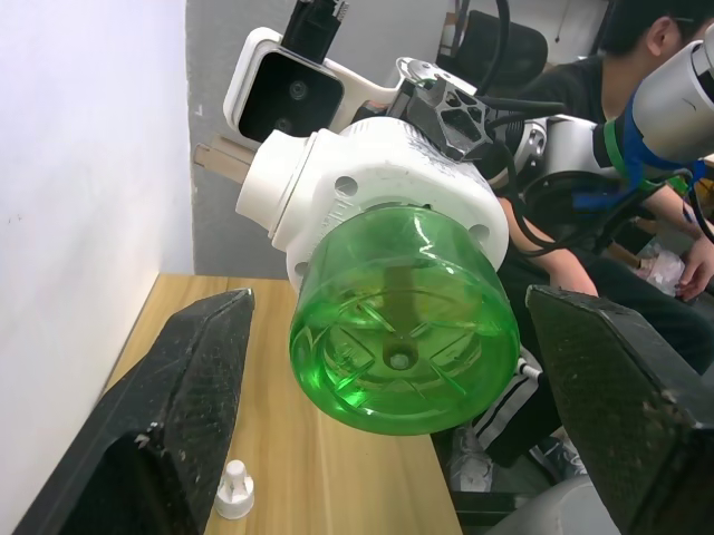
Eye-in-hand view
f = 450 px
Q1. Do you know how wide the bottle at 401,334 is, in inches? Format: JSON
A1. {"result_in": 1.7}

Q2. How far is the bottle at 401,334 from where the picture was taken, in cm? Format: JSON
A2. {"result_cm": 8.7}

